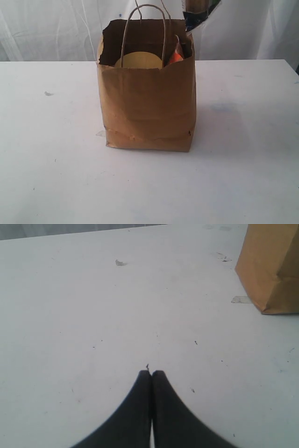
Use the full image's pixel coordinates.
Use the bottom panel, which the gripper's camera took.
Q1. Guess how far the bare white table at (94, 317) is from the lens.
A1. 37 centimetres

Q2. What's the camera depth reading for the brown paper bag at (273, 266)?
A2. 32 centimetres

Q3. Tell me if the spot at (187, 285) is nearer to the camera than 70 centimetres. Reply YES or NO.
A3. YES

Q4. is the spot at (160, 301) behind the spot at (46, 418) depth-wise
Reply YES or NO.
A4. YES

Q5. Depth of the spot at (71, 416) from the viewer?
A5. 25 centimetres

